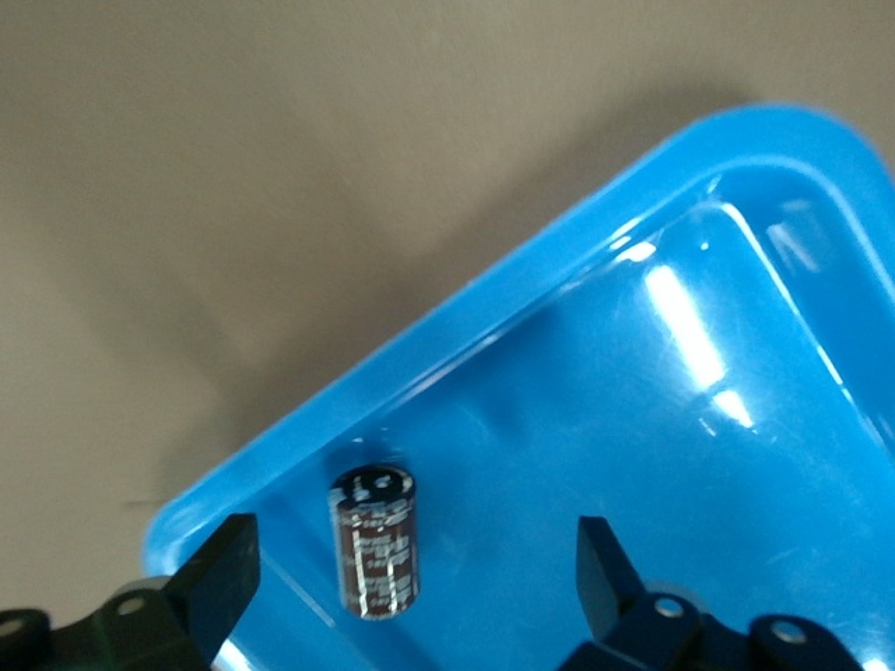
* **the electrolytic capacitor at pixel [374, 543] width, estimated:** 1 inch.
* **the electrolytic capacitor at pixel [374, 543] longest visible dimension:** 2 inches.
